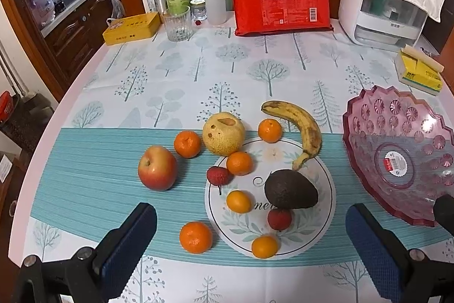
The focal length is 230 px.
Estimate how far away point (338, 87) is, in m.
0.48
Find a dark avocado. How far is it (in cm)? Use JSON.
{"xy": [288, 189], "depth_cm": 29.7}
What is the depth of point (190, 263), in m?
0.28
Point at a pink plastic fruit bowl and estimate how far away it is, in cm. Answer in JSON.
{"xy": [405, 156], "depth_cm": 37.2}
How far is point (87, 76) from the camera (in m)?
0.52
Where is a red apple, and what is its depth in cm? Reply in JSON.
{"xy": [156, 169], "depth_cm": 30.8}
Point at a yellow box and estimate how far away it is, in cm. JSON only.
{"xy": [136, 27], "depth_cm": 57.8}
